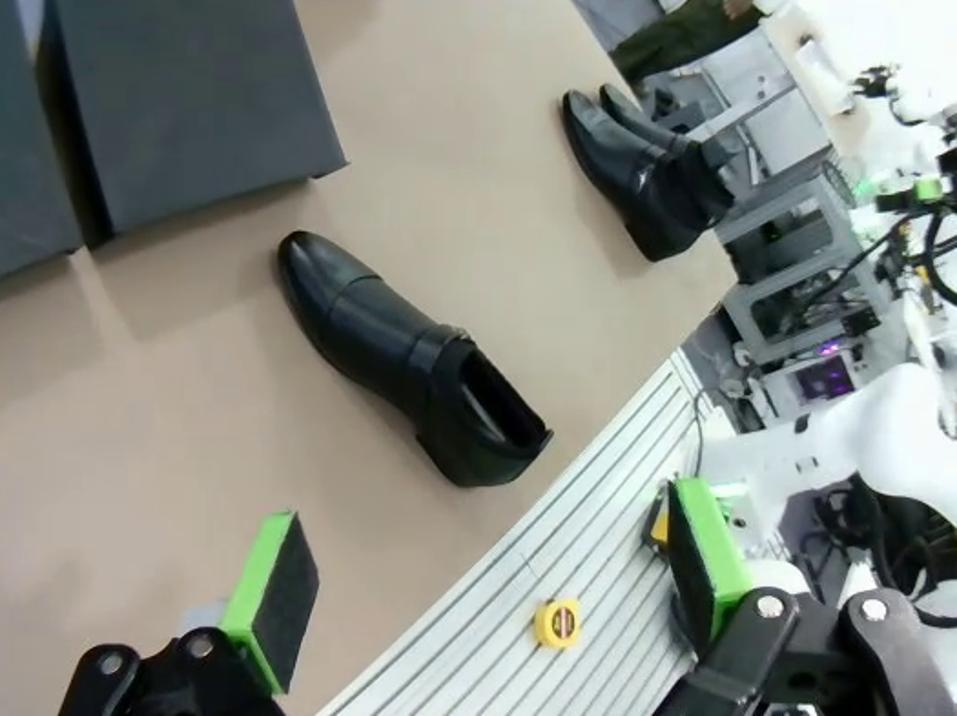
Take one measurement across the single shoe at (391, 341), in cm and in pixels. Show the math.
True span: about 27.0 cm
Edges: (284, 238), (523, 470)
Span in the image = sqrt((523 - 284)^2 + (470 - 238)^2) = 333 px
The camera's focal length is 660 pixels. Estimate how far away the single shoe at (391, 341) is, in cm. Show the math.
Distance from the camera = focal length * true span / span in the image = 660 * 27.0 / 333 = 53.5 cm
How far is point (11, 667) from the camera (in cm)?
30.5
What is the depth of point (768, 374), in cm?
288.9
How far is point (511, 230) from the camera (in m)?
0.74
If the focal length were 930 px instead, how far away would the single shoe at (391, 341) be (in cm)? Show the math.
Distance from the camera = focal length * true span / span in the image = 930 * 27.0 / 333 = 75.4 cm
